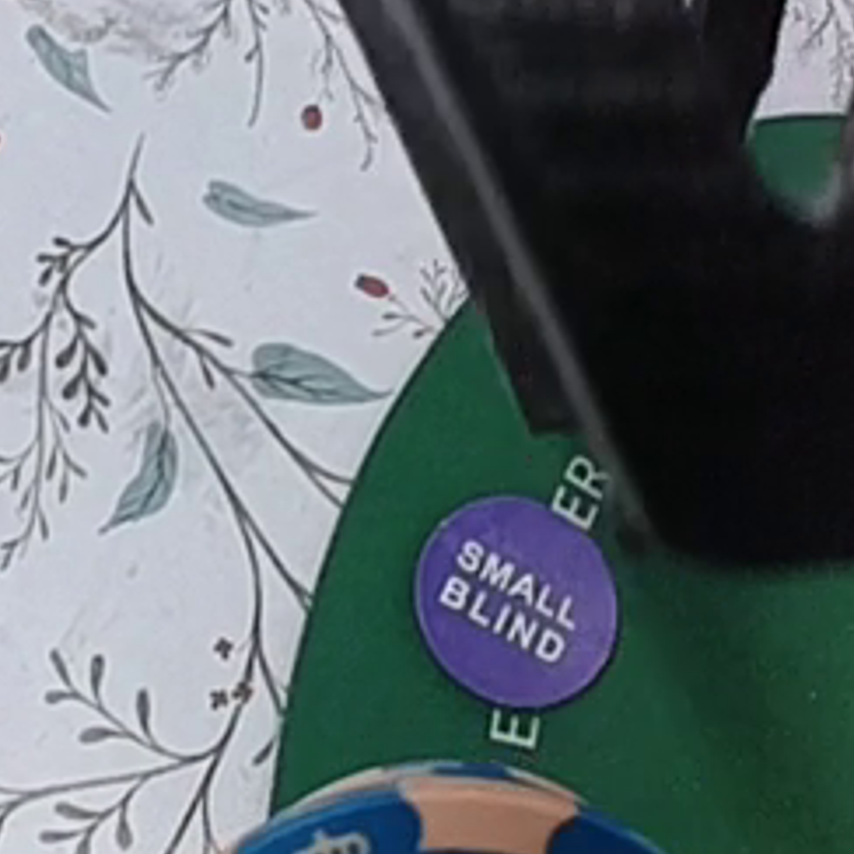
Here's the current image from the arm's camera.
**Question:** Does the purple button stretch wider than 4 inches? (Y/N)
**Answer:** N

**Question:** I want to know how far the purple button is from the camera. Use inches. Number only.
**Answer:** 9.9

